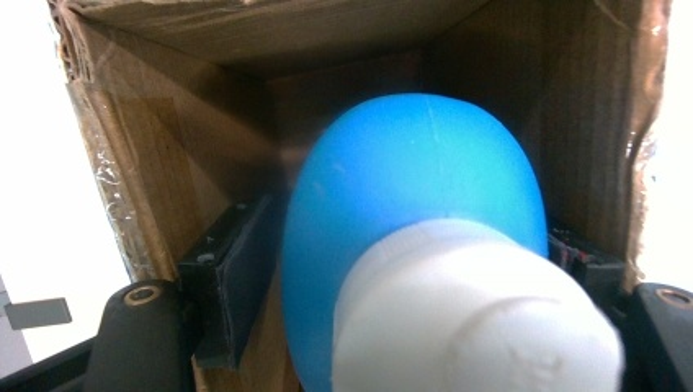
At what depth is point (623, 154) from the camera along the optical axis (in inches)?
2.58

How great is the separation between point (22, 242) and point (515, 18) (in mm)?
335

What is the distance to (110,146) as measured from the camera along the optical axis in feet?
0.21

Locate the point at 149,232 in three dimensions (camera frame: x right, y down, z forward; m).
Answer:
(-0.035, 0.006, 0.063)

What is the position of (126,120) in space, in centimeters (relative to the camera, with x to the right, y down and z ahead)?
(-4.3, -1.5, 6.9)

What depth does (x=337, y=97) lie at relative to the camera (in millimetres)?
218

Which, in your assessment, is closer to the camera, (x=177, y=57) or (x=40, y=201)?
(x=177, y=57)

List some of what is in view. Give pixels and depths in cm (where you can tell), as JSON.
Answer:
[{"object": "blue bulb", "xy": [409, 188]}, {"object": "cardboard box", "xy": [162, 164], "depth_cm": 8.0}, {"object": "white cap", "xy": [466, 319]}]

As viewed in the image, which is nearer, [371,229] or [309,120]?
[371,229]

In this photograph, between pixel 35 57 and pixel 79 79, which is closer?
pixel 79 79

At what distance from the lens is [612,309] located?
2.61 inches

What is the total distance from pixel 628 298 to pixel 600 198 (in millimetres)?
20

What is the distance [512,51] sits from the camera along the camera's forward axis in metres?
0.10

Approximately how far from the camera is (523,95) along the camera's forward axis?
0.327 ft

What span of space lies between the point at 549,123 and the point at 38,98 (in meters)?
0.29

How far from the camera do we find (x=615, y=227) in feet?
0.21

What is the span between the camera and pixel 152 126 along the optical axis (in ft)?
0.26
